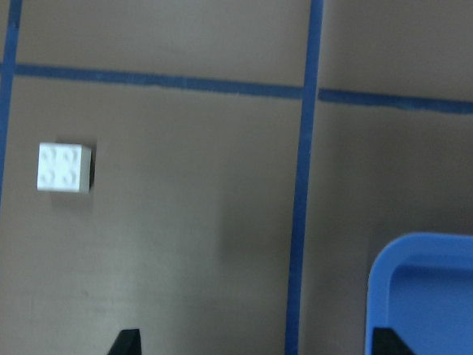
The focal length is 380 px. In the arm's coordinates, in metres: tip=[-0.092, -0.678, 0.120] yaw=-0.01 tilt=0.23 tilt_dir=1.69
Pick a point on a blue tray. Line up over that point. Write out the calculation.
Blue tray: at (427, 278)
Where the gripper would land: (252, 291)
Error right in the image ≈ 0.131 m
Error up in the image ≈ 0.006 m
Image right, in the arm's axes = (cos(yaw), sin(yaw)) = (cos(-0.01), sin(-0.01)) = (1.000, -0.010)
Image up, in the arm's axes = (-sin(yaw), cos(yaw)) = (0.010, 1.000)
Move = error right × image right + error up × image up = 0.131 × (1.000, -0.010) + 0.006 × (0.010, 1.000) = (0.131, 0.005) m
Target = tip + move = (-0.092, -0.678) + (0.131, 0.005) = (0.039, -0.673) m
Distance to move = √(0.131² + 0.005²) = 0.131 m
Lined up to begin with (within 0.02 m)? 0.131 ≥ 0.02, so no
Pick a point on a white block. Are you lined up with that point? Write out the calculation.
White block: at (62, 171)
Where the gripper would land: (252, 291)
Error right in the image ≈ -0.144 m
Error up in the image ≈ 0.095 m
Image right, in the arm's axes = (cos(yaw), sin(yaw)) = (cos(-0.01), sin(-0.01)) = (1.000, -0.010)
Image up, in the arm's axes = (-sin(yaw), cos(yaw)) = (0.010, 1.000)
Move = error right × image right + error up × image up = -0.144 × (1.000, -0.010) + 0.095 × (0.010, 1.000) = (-0.143, 0.096) m
Target = tip + move = (-0.092, -0.678) + (-0.143, 0.096) = (-0.235, -0.582) m
Distance to move = √((-0.143)² + 0.096²) = 0.172 m
Lined up (within 0.02 m)? 0.172 ≥ 0.02, so no
